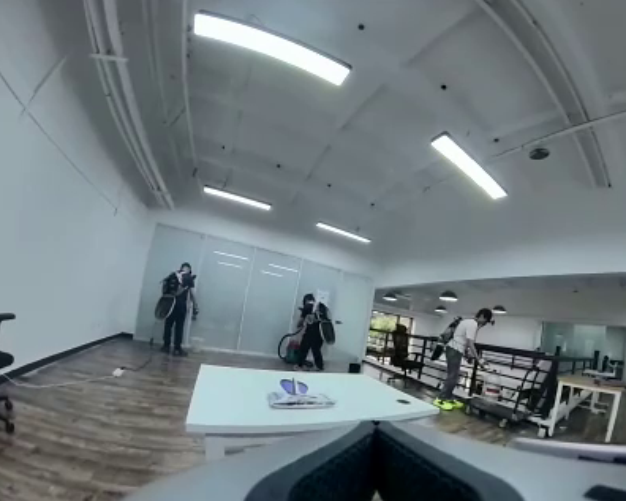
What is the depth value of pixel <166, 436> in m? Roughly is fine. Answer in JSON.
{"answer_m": 1.4}
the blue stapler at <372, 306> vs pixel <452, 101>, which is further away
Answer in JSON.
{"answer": null}
